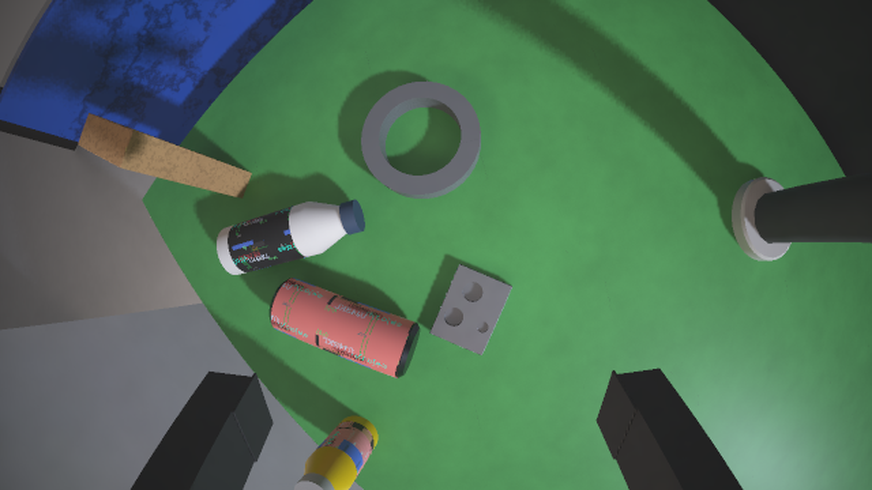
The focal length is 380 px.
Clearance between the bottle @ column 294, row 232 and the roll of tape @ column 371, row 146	1.1 inches
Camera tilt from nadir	7 degrees
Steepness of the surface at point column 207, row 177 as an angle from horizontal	90 degrees
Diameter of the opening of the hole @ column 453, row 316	0.7 inches
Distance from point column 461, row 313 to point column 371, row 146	6.9 inches
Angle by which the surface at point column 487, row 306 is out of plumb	89 degrees
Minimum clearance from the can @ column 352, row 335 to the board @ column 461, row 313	0.3 inches
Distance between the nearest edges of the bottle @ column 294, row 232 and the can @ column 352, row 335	0.6 inches
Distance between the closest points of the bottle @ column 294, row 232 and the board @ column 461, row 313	3.6 inches
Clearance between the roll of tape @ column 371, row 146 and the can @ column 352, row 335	4.1 inches
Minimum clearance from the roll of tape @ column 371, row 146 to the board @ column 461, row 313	2.6 inches
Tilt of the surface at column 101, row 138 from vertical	90 degrees
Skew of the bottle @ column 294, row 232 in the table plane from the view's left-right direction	13 degrees
